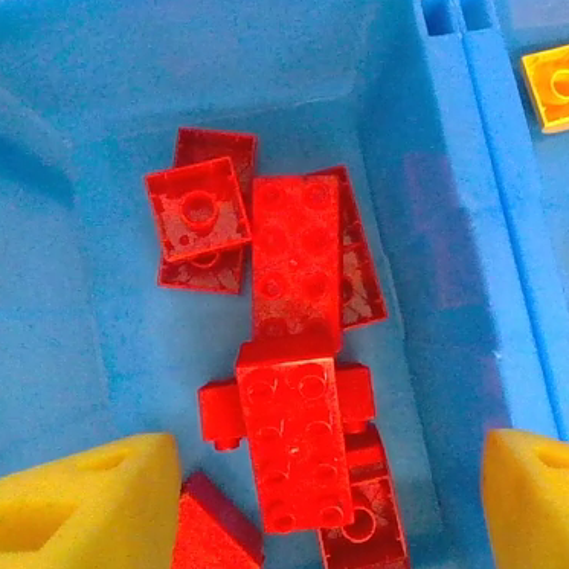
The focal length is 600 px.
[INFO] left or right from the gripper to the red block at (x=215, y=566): left
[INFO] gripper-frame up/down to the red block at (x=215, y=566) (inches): 4.8 down
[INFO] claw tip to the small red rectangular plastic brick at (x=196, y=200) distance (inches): 5.6
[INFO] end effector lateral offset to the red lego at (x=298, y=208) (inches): 0.4 left
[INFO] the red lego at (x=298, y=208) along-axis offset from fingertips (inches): 5.1
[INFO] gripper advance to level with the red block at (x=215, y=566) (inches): 2.8
